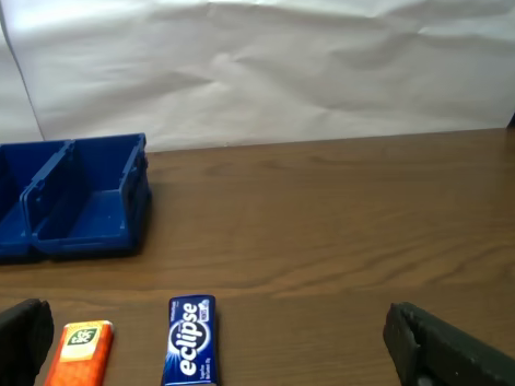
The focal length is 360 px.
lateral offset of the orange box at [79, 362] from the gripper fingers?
Left 10.6 centimetres.

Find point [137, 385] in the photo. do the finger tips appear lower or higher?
Higher.

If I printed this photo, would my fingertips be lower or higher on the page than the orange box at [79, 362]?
Higher.

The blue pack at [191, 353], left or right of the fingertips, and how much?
Left 2.4 centimetres.

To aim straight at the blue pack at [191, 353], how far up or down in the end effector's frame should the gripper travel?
Down 14.6 centimetres.

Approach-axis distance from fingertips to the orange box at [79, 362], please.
Approximately 9.4 centimetres.

